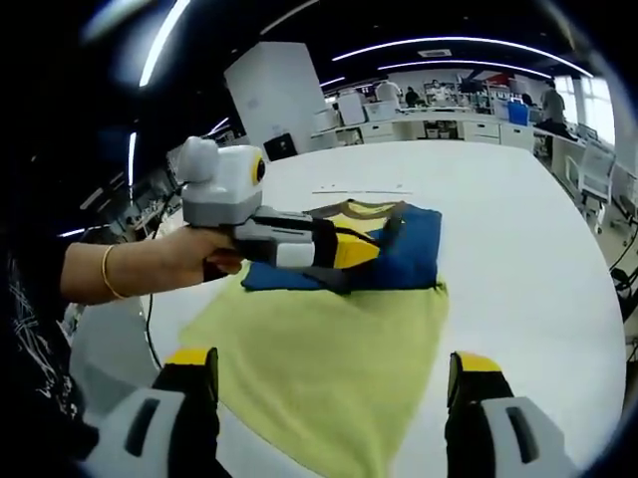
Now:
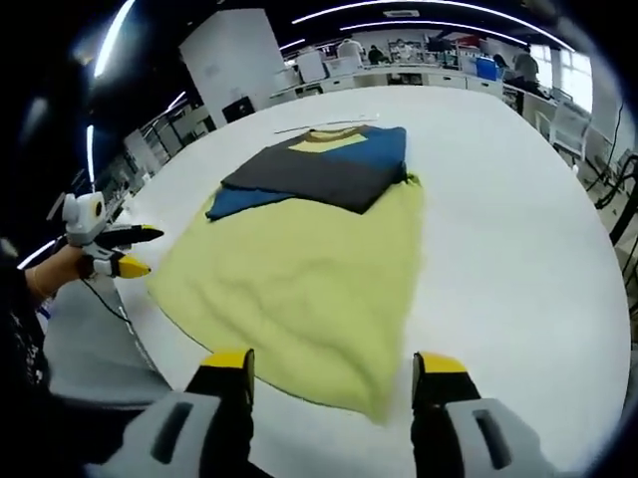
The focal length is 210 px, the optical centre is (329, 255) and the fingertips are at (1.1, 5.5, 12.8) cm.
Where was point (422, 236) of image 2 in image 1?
[437, 352]
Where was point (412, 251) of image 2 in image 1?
[424, 367]
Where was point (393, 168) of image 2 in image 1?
[424, 269]
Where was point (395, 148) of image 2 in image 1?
[429, 241]
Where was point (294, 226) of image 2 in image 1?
[323, 323]
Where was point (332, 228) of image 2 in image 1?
[357, 332]
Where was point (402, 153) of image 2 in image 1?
[435, 249]
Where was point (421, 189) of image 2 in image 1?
[446, 299]
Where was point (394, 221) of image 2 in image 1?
[415, 331]
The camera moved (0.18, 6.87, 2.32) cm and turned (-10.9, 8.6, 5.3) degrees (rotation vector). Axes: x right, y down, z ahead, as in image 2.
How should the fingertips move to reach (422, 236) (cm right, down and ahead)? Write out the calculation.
Match in image 1: (437, 352)
Lens distortion: too large to triangulate
Estimated depth ≈ 17.3 cm
Right of the camera ≈ 8.2 cm
Down from the camera ≈ -1.7 cm
Offset = (right, down, depth) − fingertips = (8.2, -1.7, 17.3) − (1.1, 5.5, 12.8) = (7.1, -7.2, 4.5) cm
Between the fingers? no
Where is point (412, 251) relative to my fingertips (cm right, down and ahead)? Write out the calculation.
Match in image 1: (424, 367)
Lens distortion: too large to triangulate
Estimated depth ≈ 16.7 cm
Right of the camera ≈ 6.9 cm
Down from the camera ≈ -0.4 cm
Offset = (right, down, depth) − fingertips = (6.9, -0.4, 16.7) − (1.1, 5.5, 12.8) = (5.8, -5.9, 3.9) cm
Between the fingers? no
